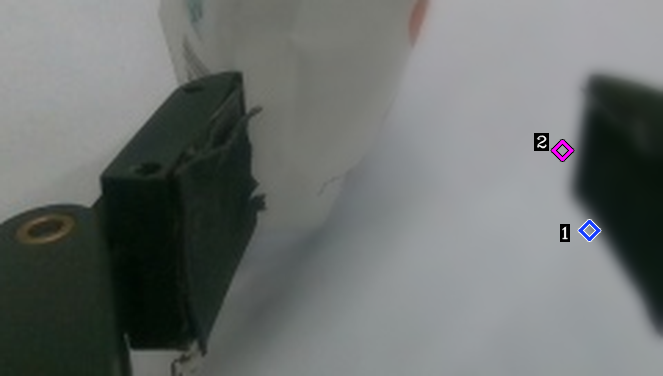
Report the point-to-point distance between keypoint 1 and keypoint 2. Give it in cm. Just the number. 2.9
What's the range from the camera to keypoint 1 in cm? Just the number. 16.8
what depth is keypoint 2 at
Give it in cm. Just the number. 18.4
